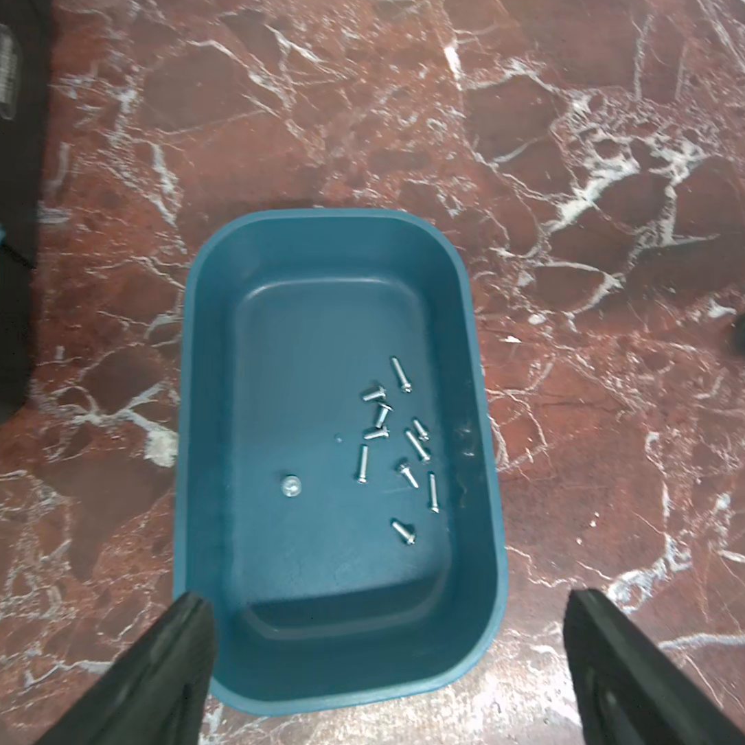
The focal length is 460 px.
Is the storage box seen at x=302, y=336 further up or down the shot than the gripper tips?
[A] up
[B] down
[A] up
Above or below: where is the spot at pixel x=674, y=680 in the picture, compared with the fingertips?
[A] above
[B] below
[B] below
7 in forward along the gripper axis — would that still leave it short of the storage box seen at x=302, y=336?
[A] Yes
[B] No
[A] Yes
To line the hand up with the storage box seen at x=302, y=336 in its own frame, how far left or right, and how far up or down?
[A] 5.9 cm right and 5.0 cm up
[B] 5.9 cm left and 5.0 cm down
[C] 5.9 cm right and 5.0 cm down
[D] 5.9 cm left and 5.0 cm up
[B] 5.9 cm left and 5.0 cm down
